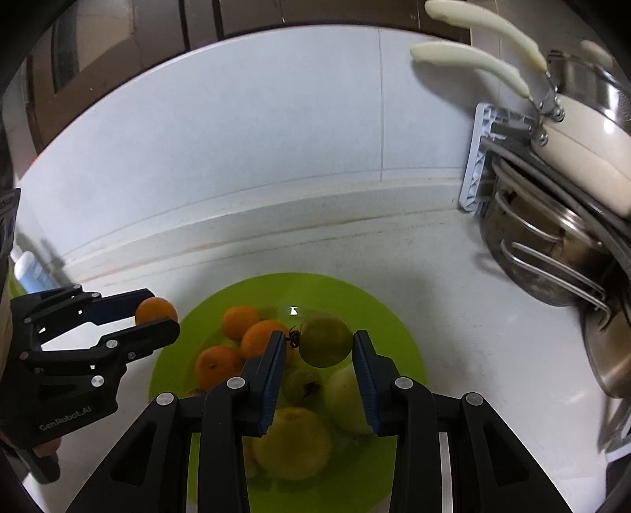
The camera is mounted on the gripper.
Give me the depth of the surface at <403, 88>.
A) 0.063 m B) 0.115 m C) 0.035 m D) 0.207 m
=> D) 0.207 m
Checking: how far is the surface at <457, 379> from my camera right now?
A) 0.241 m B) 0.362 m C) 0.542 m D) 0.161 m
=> D) 0.161 m
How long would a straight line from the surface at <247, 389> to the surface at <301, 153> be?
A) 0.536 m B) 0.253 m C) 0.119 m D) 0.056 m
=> B) 0.253 m
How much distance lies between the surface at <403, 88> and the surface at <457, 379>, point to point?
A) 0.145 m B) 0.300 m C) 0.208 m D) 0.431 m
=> B) 0.300 m
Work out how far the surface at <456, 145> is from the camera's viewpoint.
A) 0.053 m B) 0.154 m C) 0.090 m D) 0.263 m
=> D) 0.263 m
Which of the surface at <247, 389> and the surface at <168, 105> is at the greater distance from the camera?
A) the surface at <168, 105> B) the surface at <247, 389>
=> A) the surface at <168, 105>
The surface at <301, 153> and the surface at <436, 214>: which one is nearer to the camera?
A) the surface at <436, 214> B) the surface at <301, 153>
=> B) the surface at <301, 153>
